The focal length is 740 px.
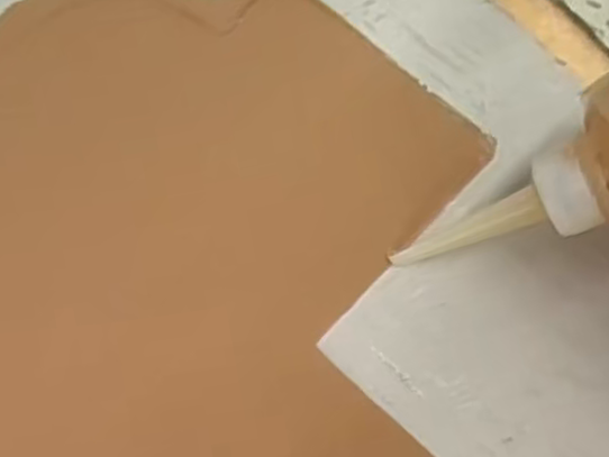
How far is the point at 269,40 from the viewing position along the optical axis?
0.320 metres

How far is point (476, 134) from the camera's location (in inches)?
12.58

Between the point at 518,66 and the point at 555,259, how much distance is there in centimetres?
8.1

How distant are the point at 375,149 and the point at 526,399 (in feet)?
0.370

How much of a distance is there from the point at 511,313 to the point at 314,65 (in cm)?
12.6

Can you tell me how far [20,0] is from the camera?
0.313m

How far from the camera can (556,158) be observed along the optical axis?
270mm

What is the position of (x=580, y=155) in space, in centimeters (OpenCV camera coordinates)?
(8.7, -2.1, 26.5)

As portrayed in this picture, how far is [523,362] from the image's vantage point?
0.975ft

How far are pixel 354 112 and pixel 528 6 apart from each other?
8.6 centimetres

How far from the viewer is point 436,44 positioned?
330 mm

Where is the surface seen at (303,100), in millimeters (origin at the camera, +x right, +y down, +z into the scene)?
(-2, -49, 313)

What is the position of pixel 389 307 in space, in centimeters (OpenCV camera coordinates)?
(3.1, 3.2, 29.4)

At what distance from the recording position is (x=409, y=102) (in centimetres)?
31.8

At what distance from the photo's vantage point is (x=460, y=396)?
0.290m

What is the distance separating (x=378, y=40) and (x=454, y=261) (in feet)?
0.316

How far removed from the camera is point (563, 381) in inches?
11.63
